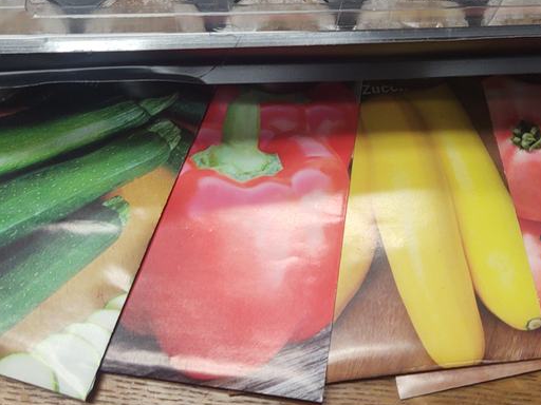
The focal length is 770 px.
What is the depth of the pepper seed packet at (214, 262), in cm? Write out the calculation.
Edge pixels: (254, 87), (211, 387)
Real span ≈ 8.9 cm
Apparent span = √((254 - 211)² + (387 - 87)²) = 303 px
Depth = focal length · real span / apparent span = 770 · 8.9 / 303 = 22.6 cm
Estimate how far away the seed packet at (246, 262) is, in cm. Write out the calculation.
Edge pixels: (256, 88), (215, 388)
Real span ≈ 8.9 cm
Apparent span = √((256 - 215)² + (388 - 88)²) = 303 px
Depth = focal length · real span / apparent span = 770 · 8.9 / 303 = 22.6 cm
